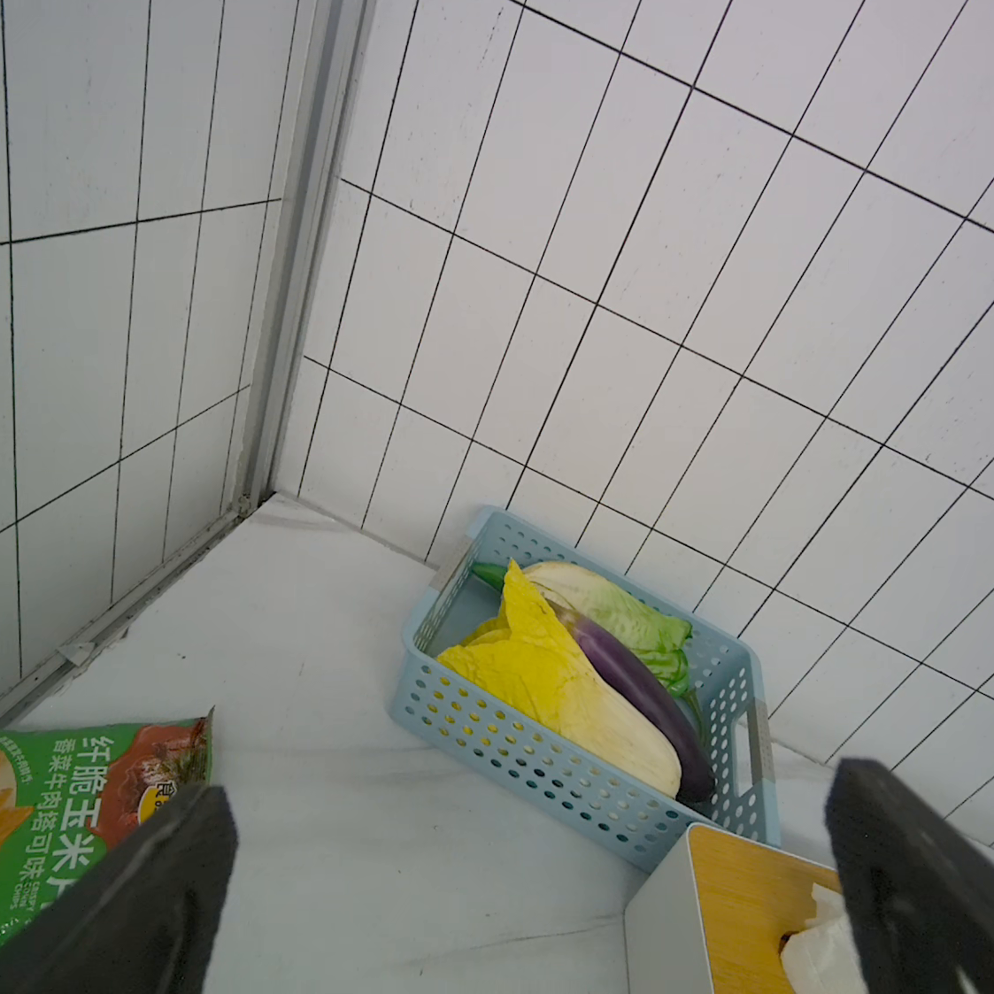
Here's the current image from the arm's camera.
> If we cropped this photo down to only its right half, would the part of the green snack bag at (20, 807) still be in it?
no
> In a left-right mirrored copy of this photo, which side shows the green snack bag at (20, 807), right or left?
right
